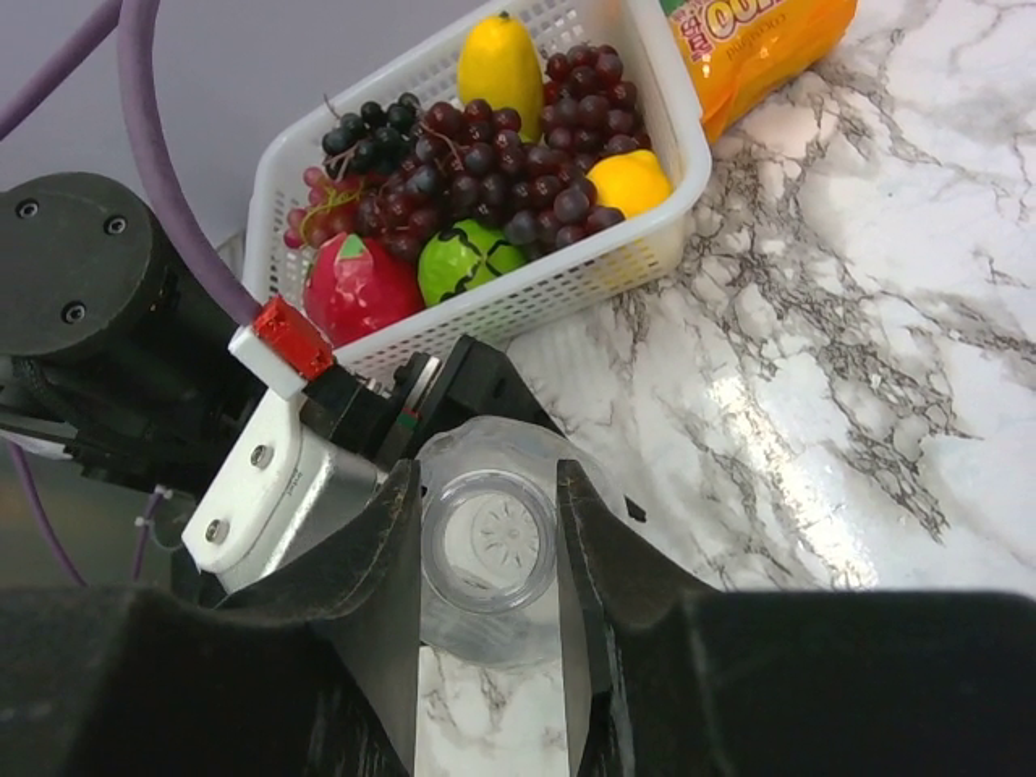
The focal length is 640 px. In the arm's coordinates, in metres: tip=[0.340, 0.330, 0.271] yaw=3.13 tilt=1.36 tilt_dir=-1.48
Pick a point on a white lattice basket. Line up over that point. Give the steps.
White lattice basket: at (567, 275)
Spot straight below the gripper: (501, 478)
Offset right in the image: about -0.045 m (measured in the arm's xy plane; from this camera angle, the point appears right of the landing spot)
Offset up in the image: about 0.189 m
Image right, in the arm's axes = (cos(yaw), sin(yaw)) = (cos(3.13), sin(3.13)) = (-1.000, 0.012)
Image up, in the arm's axes = (-sin(yaw), cos(yaw)) = (-0.012, -1.000)
Move = offset right * image right + offset up * image up = -0.045 * (-1.000, 0.012) + 0.189 * (-0.012, -1.000) = (0.043, -0.190) m
Target = tip + move = (0.340, 0.330) + (0.043, -0.190) = (0.383, 0.140) m
Length of the move = sqrt(0.043^2 + (-0.190)^2) = 0.195 m
Lined up before the move (within 0.02 m)? 0.195 >= 0.02, so no
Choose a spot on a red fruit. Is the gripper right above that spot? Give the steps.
Red fruit: at (360, 288)
Spot straight below the gripper: (501, 478)
Offset right in the image: about -0.196 m
Offset up in the image: about 0.219 m
Image right, in the arm's axes = (cos(yaw), sin(yaw)) = (cos(3.13), sin(3.13)) = (-1.000, 0.012)
Image up, in the arm's axes = (-sin(yaw), cos(yaw)) = (-0.012, -1.000)
Move = offset right * image right + offset up * image up = -0.196 * (-1.000, 0.012) + 0.219 * (-0.012, -1.000) = (0.193, -0.221) m
Target = tip + move = (0.340, 0.330) + (0.193, -0.221) = (0.533, 0.109) m
Length of the move = sqrt(0.193^2 + (-0.221)^2) = 0.293 m
Lined up (within 0.02 m)? 0.293 >= 0.02, so no
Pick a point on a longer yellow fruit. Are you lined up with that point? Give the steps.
Longer yellow fruit: at (499, 65)
Spot straight below the gripper: (501, 478)
Offset right in the image: about -0.075 m
Offset up in the image: about 0.363 m
Image right, in the arm's axes = (cos(yaw), sin(yaw)) = (cos(3.13), sin(3.13)) = (-1.000, 0.012)
Image up, in the arm's axes = (-sin(yaw), cos(yaw)) = (-0.012, -1.000)
Move = offset right * image right + offset up * image up = -0.075 * (-1.000, 0.012) + 0.363 * (-0.012, -1.000) = (0.071, -0.364) m
Target = tip + move = (0.340, 0.330) + (0.071, -0.364) = (0.411, -0.034) m
Length of the move = sqrt(0.071^2 + (-0.364)^2) = 0.371 m
Lined up (within 0.02 m)? 0.371 >= 0.02, so no
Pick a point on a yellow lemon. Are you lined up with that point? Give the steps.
Yellow lemon: at (628, 182)
Spot straight below the gripper: (501, 478)
Offset right in the image: about 0.001 m
Offset up in the image: about 0.241 m
Image right, in the arm's axes = (cos(yaw), sin(yaw)) = (cos(3.13), sin(3.13)) = (-1.000, 0.012)
Image up, in the arm's axes = (-sin(yaw), cos(yaw)) = (-0.012, -1.000)
Move = offset right * image right + offset up * image up = 0.001 * (-1.000, 0.012) + 0.241 * (-0.012, -1.000) = (-0.004, -0.241) m
Target = tip + move = (0.340, 0.330) + (-0.004, -0.241) = (0.336, 0.089) m
Length of the move = sqrt((-0.004)^2 + (-0.241)^2) = 0.241 m
Lined up (within 0.02 m)? 0.241 >= 0.02, so no
